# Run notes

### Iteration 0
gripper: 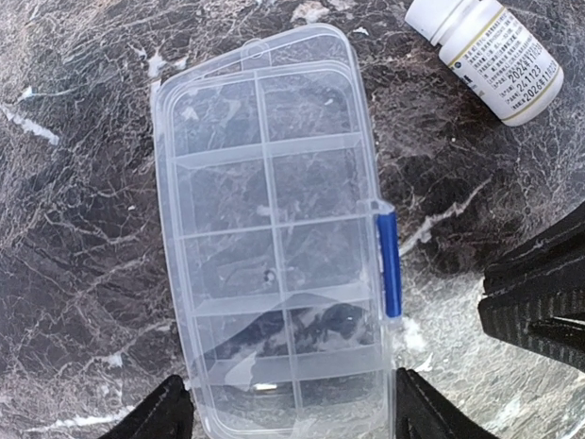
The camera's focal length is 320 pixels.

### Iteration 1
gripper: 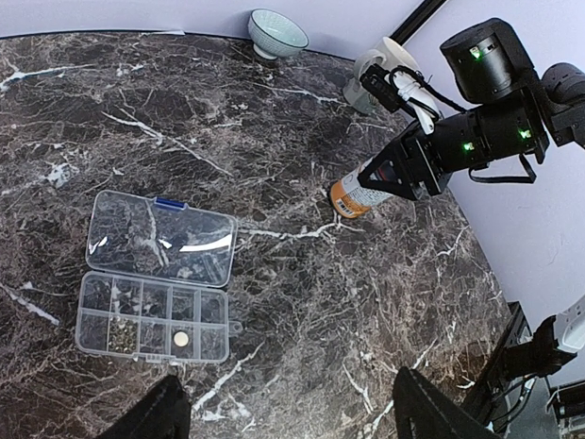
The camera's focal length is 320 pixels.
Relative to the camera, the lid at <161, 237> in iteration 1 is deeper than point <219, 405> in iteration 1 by 0.045 m.
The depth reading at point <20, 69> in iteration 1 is 0.265 m.

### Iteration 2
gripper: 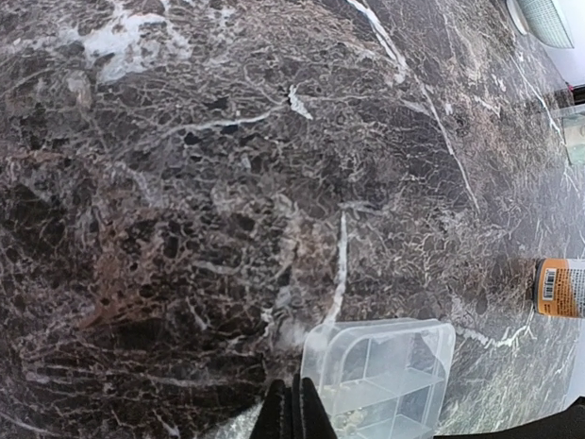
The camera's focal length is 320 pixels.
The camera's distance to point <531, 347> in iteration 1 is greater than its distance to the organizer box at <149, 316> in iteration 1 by 0.191 m.

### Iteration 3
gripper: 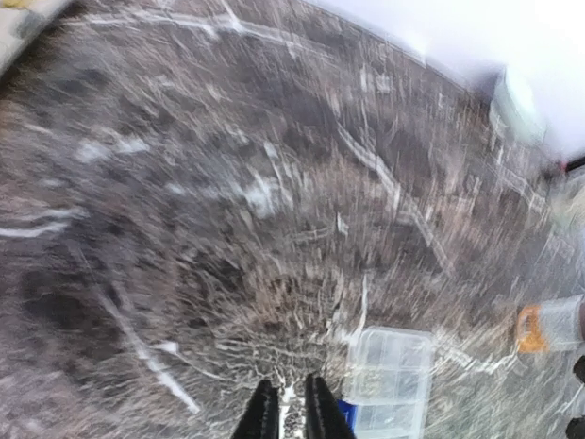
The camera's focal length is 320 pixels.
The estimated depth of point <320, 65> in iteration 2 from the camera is 0.113 m.
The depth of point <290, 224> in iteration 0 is 0.114 m.
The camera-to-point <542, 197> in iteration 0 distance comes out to 0.112 m.
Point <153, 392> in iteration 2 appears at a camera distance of 0.079 m.
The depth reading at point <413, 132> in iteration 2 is 0.139 m.
